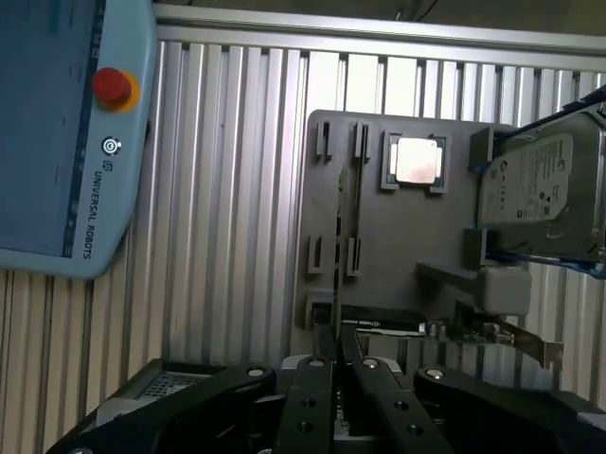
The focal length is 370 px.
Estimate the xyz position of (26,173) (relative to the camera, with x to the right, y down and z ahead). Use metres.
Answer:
(-0.251, -0.053, 0.337)

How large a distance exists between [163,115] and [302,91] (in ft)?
0.467

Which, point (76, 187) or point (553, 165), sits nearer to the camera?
point (553, 165)

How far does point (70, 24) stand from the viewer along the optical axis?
333mm

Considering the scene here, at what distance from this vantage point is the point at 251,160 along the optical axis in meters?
0.373

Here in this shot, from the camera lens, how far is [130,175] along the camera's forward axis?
0.333m

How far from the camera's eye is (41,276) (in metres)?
0.369

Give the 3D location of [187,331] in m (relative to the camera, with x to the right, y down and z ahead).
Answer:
(-0.114, 0.100, 0.370)

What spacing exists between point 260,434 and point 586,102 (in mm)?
276

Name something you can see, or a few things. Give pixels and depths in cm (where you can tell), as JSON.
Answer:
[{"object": "labelled hard drive", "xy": [543, 189], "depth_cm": 27.0}, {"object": "red button", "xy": [112, 86], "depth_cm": 31.2}, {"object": "ram", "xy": [341, 235]}, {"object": "tray", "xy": [398, 246], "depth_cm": 36.7}]

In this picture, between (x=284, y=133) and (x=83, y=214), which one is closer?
(x=83, y=214)

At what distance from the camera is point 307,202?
36.9cm

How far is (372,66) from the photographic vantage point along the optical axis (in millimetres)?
375

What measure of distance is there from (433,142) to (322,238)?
0.459 feet

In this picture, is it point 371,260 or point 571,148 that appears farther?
point 371,260

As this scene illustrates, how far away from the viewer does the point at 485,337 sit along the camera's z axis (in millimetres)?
297

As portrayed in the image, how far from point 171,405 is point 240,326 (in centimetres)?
29.1

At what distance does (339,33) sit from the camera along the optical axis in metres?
0.378
